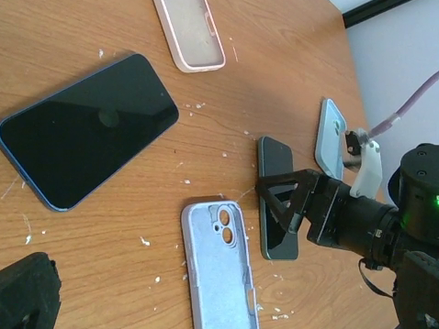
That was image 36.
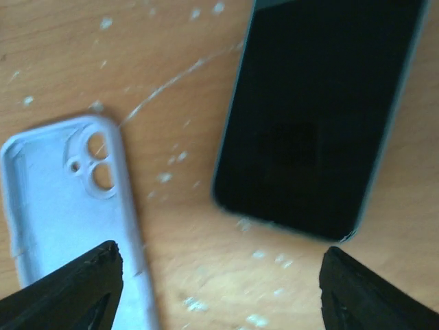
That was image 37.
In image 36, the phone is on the left.
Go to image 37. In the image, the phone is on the right.
